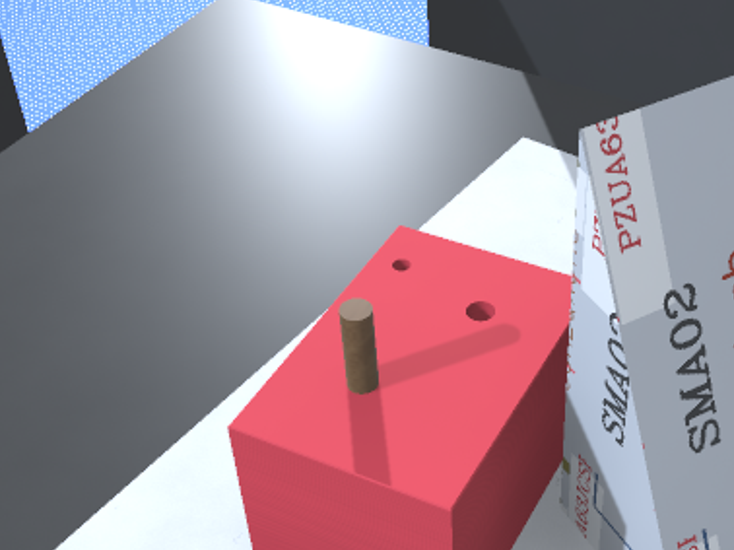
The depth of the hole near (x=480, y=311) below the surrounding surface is 5 millimeters.
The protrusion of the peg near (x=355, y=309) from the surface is 31 millimeters.
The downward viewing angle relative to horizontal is 40 deg.
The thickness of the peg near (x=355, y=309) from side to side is 10 millimeters.
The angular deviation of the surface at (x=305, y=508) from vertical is 0 deg.
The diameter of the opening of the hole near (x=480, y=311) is 10 millimeters.
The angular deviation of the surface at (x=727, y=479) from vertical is 24 deg.
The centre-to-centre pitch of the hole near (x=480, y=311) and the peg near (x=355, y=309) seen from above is 50 millimeters.
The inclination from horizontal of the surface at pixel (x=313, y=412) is 0 deg.
